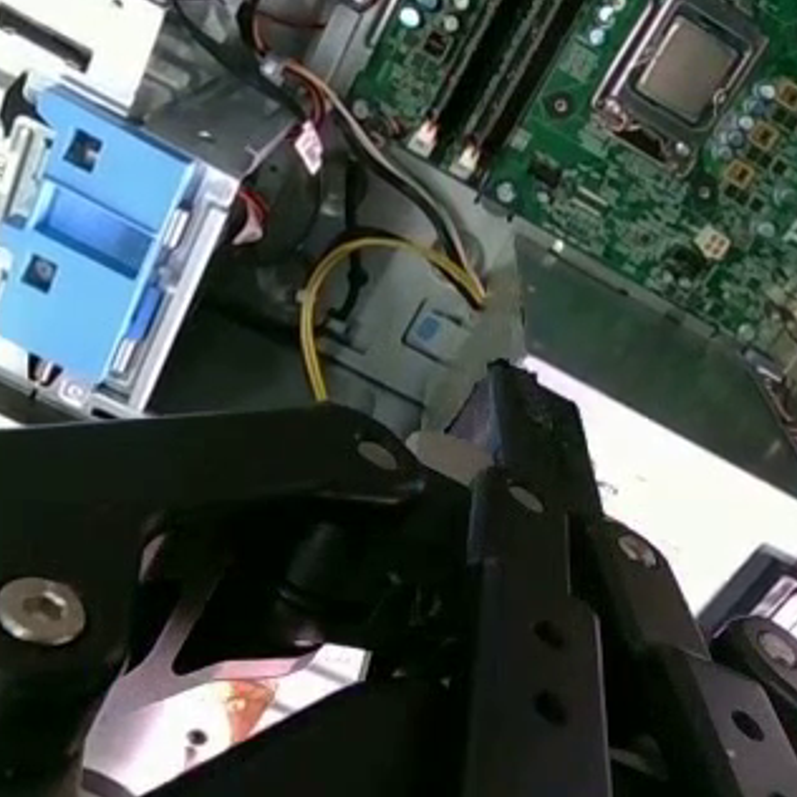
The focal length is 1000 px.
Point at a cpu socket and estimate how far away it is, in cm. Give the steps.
Location: (694, 46)
Edges: (628, 41), (727, 102)
Apparent span = sqrt((727 - 628)**2 + (102 - 41)**2) = 116 px
Real span ~ 4.9 cm
Distance = focal length * real span / apparent span = 1000 * 4.9 / 116 = 42.2 cm
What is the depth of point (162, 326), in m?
0.33
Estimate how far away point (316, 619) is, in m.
0.11
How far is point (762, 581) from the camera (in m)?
0.37
